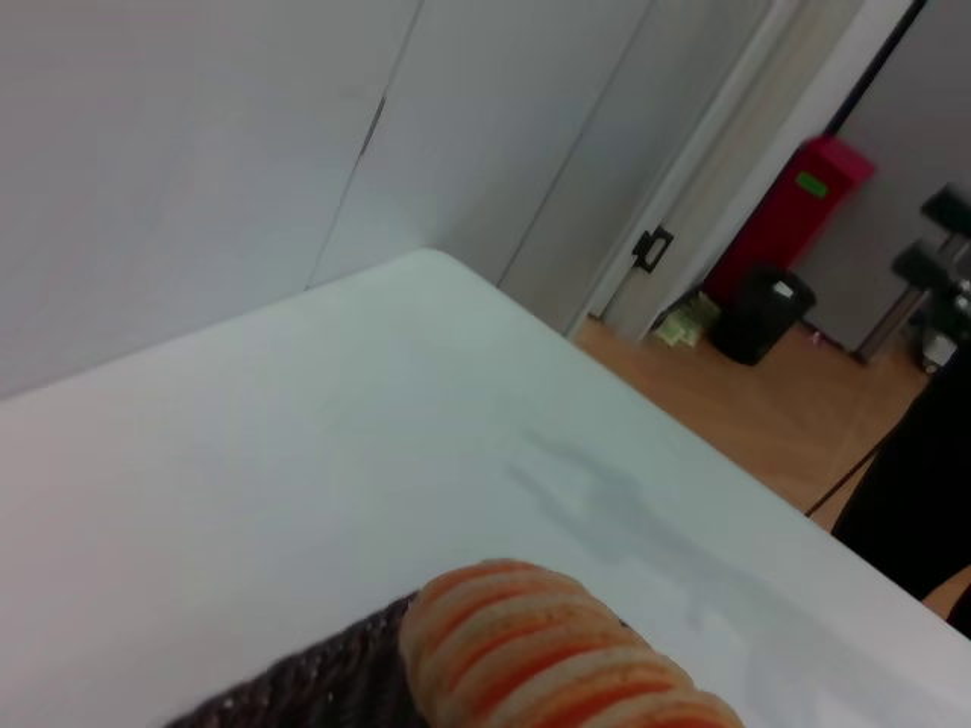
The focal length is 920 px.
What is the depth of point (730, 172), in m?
2.11
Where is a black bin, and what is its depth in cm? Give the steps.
Position in the image: (765, 311)
Edges: (720, 351), (794, 275)
Size in pixels = √((794 - 720)² + (351 - 275)²) = 106 px
Real size ≈ 28.8 cm
Distance from the camera = focal length × real size / size in pixels = 920 × 28.8 / 106 = 250.0 cm
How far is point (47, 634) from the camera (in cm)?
43.6
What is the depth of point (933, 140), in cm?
260.8
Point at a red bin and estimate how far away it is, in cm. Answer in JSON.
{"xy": [788, 211], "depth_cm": 262.1}
